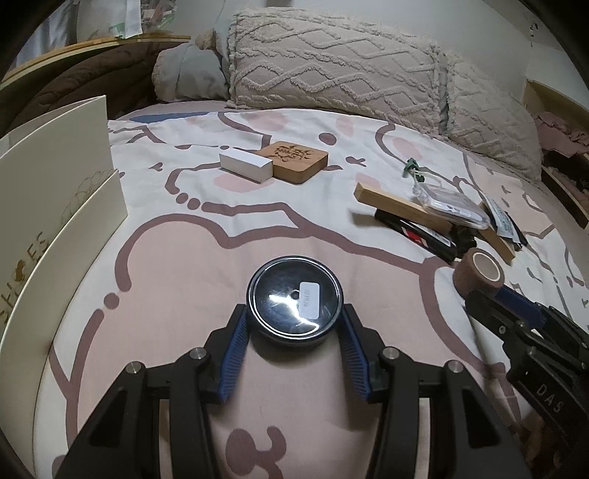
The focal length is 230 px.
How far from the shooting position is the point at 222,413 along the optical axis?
80mm

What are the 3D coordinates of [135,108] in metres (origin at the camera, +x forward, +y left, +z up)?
(0.501, 0.519, 0.480)

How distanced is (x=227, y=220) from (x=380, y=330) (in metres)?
0.13

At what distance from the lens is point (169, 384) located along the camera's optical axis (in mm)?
63

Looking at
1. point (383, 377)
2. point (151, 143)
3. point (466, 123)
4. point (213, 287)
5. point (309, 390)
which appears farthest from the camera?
point (466, 123)

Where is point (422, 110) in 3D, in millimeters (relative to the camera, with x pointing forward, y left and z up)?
(512, -403, 440)

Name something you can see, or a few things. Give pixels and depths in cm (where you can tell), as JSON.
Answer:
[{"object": "round black tin", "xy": [293, 300], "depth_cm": 10.6}, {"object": "cream shoe box", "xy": [63, 206]}, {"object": "patterned bedsheet", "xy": [191, 258], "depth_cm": 14.2}, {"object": "white carton", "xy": [245, 164], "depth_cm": 21.5}]

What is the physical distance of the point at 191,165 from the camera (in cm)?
23.2

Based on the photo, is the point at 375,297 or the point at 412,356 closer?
the point at 412,356

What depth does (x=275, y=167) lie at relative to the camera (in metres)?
0.22

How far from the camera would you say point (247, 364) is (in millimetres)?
99

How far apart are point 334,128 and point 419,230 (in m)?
0.21

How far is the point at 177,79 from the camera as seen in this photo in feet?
1.60

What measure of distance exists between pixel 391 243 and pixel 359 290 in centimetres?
5.6

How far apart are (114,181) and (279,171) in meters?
0.16

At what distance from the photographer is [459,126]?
19.93 inches

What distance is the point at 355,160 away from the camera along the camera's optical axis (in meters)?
0.27

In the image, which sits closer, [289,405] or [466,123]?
[289,405]
